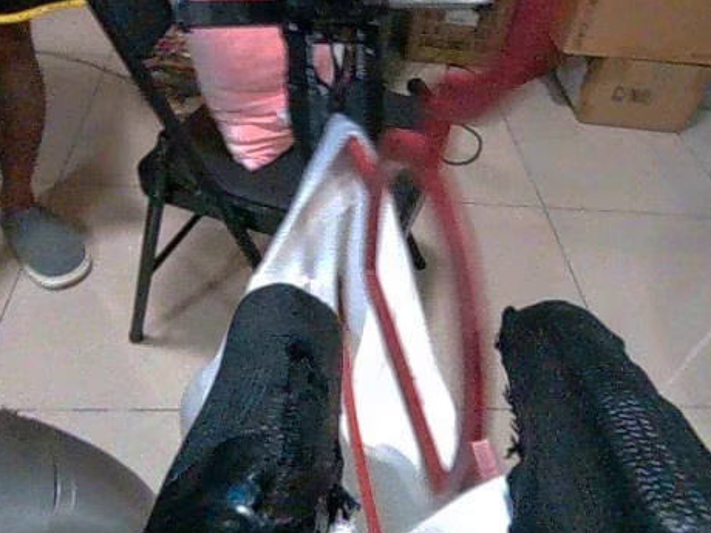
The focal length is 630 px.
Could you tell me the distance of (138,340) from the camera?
41.94 inches

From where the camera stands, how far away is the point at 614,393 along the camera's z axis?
2.72 inches

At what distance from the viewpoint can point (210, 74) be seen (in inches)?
31.14

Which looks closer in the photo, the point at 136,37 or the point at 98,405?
the point at 136,37

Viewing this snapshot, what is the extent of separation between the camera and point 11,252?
117.4 centimetres

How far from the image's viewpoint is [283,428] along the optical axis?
6.6 cm

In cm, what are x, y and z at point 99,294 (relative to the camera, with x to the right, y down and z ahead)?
(-45.6, 4.9, 112.7)

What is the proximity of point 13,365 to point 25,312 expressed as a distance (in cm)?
10.6

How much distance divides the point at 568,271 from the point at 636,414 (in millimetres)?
1275

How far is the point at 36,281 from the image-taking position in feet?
3.684

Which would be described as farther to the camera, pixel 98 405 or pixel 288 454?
pixel 98 405

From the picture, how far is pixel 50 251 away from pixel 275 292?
1.168m

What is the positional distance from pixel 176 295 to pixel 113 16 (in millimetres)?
684

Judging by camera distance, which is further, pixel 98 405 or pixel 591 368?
pixel 98 405

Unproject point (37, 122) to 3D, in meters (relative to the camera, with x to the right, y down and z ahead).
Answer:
(-0.532, -0.241, 1.057)

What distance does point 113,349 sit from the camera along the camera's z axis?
3.454ft

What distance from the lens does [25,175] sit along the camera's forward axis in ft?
3.620
